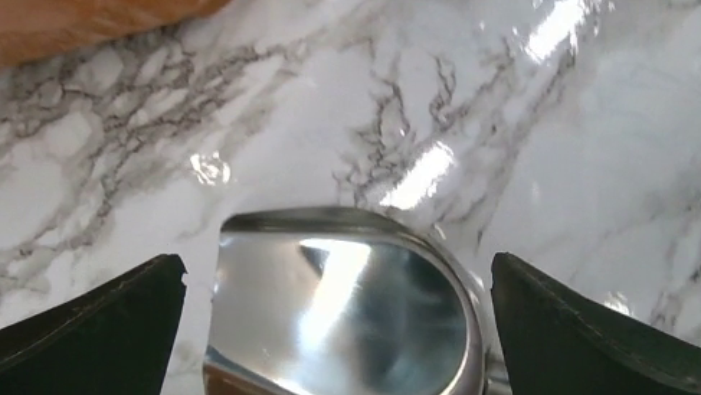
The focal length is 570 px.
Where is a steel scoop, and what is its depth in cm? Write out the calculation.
Location: (351, 346)
Opposite edges: (211, 327), (486, 363)
Span in pixels = √((486 - 211)² + (363 - 327)²) = 277 px
Actual span ≈ 14.1 cm
Depth = focal length · actual span / span in pixels = 570 · 14.1 / 277 = 29.0 cm
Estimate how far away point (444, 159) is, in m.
0.271
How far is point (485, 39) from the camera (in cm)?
26.6
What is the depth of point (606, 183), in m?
0.253
